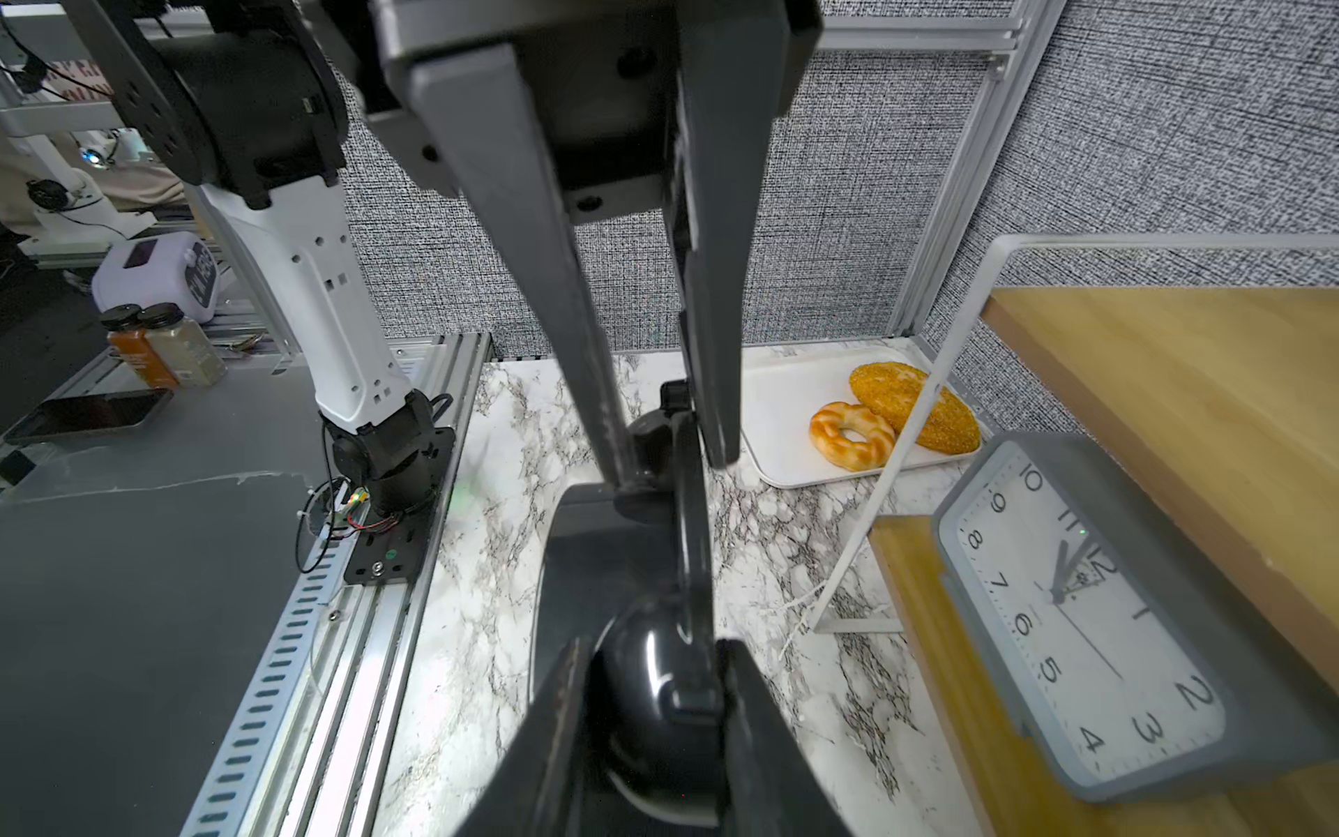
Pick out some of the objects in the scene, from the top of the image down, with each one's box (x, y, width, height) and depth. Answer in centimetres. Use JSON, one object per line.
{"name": "white digital device", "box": [91, 231, 128, 92], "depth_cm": 77.5}
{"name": "clear spice bottle", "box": [139, 302, 87, 85], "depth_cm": 64.9}
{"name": "clear spice bottle", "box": [100, 303, 79, 87], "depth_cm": 63.5}
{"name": "white tray", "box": [741, 347, 232, 142], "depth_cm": 69.2}
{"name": "round bread", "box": [849, 362, 132, 92], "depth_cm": 62.2}
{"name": "round bread", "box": [810, 402, 85, 70], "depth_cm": 60.7}
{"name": "gray square clock", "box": [934, 433, 405, 369], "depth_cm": 20.2}
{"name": "wooden shelf", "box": [870, 517, 469, 320], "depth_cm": 23.1}

